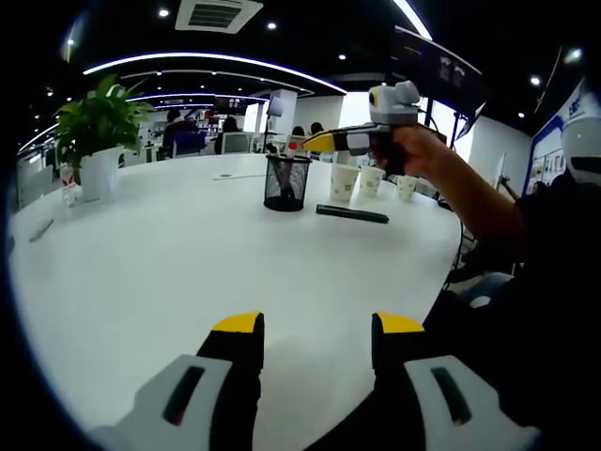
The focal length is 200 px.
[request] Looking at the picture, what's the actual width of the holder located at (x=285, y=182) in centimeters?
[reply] 7.6
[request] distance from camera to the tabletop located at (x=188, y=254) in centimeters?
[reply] 20.7
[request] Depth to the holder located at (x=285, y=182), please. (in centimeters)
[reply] 34.7
